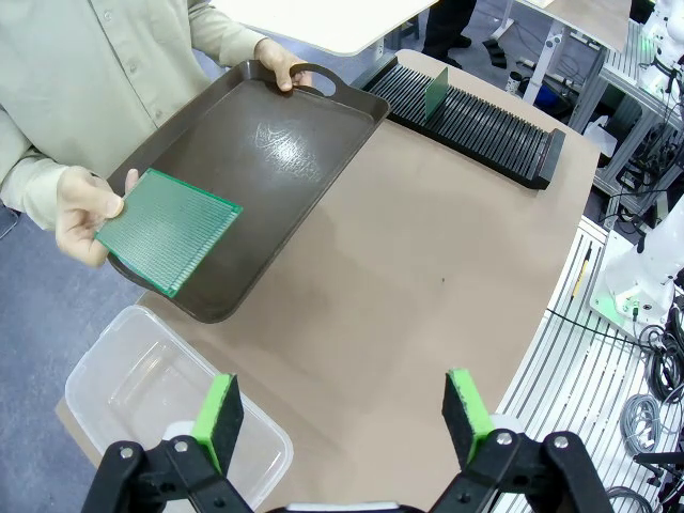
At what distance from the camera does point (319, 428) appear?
53.0 centimeters
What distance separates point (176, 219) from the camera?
34.0 centimeters
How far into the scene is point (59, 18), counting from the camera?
33.8 centimeters
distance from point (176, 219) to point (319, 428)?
36.2 centimeters
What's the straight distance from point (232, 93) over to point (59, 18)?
33.5 centimeters
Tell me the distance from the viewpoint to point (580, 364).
69.5 centimeters
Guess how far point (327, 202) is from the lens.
70.8 centimeters
